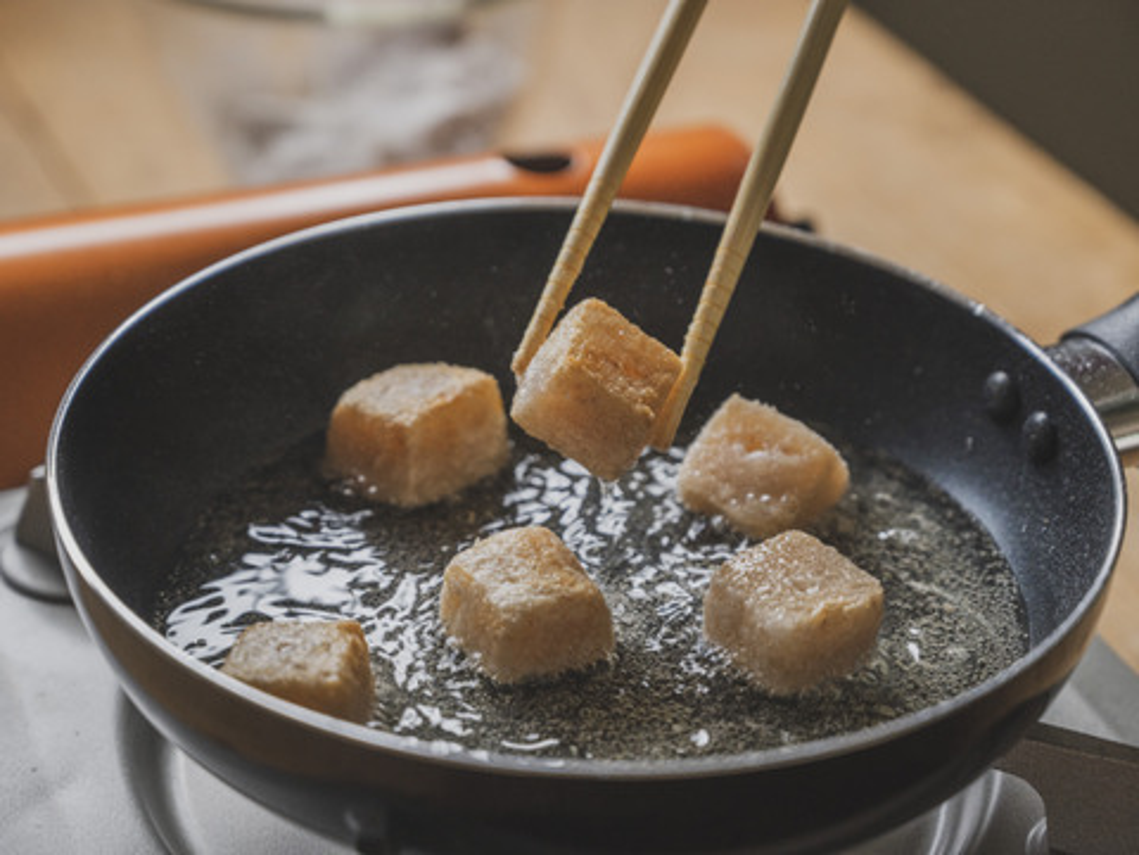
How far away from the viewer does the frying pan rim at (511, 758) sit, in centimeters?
45.4 centimeters.

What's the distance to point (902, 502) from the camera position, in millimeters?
635 millimeters.

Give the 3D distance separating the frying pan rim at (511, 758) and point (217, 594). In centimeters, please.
15.2 centimeters.

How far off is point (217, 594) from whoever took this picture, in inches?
22.9 inches.

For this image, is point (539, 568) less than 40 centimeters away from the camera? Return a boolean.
False

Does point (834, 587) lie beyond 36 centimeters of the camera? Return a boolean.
True

